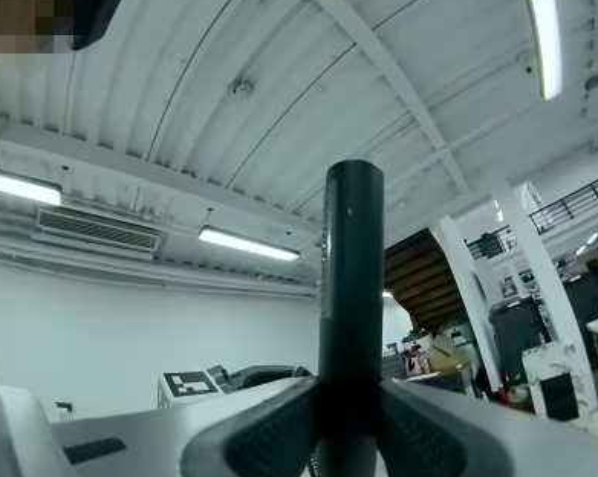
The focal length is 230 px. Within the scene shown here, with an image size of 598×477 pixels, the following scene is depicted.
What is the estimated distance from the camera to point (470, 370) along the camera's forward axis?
1651mm

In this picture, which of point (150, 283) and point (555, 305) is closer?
point (555, 305)

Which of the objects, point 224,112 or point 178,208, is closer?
point 224,112

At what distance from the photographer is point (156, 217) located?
7.510ft

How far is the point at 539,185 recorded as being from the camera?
4.858 m

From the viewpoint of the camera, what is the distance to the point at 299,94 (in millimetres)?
1474

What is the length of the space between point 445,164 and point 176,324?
3.491 metres

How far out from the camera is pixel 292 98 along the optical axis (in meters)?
1.497

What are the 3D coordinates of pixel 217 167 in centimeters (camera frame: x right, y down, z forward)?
(-68.0, -59.2, 192.5)

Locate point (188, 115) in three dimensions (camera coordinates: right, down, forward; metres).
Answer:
(-0.771, -0.843, 1.501)

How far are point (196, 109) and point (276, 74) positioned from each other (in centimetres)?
56.9

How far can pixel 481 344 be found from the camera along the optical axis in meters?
1.841

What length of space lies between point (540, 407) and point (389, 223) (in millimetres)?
2595

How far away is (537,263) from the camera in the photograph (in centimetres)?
146.1

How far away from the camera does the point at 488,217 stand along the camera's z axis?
238.61 inches

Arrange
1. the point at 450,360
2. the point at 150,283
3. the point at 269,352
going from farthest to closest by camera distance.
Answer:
1. the point at 269,352
2. the point at 150,283
3. the point at 450,360

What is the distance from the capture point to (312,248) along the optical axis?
3298mm

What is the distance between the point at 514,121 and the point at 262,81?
225.9 centimetres

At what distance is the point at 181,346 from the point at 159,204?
1645 millimetres

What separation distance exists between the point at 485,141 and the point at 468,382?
8.012 ft

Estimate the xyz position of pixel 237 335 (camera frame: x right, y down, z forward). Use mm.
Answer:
(-894, 1326, 3071)

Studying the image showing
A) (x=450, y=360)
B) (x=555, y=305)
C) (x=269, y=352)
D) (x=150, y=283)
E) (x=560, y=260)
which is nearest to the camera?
(x=555, y=305)

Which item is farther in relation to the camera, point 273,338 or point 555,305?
point 273,338
